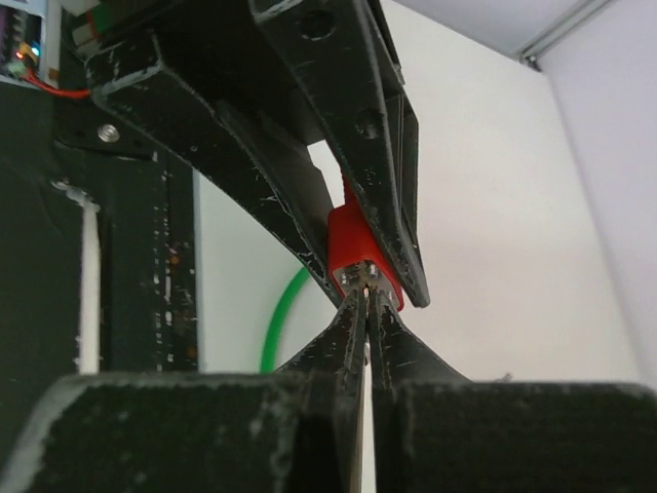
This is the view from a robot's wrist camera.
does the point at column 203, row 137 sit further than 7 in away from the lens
No

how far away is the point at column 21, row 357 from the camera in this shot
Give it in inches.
11.7 in

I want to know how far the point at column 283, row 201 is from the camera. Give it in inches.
5.5 in

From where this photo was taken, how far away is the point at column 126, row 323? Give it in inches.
13.2 in

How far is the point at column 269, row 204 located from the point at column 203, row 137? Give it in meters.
0.029 m

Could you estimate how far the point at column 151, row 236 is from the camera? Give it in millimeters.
365 mm

